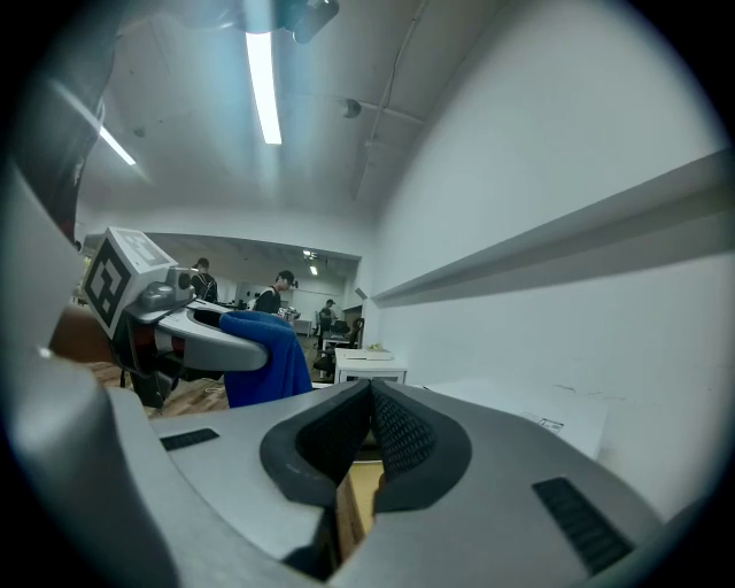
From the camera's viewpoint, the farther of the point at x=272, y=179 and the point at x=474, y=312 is the point at x=272, y=179.
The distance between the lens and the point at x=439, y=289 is 47 inches.
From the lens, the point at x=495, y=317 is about 28 inches away.
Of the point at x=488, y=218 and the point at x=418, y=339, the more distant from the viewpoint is the point at x=418, y=339.
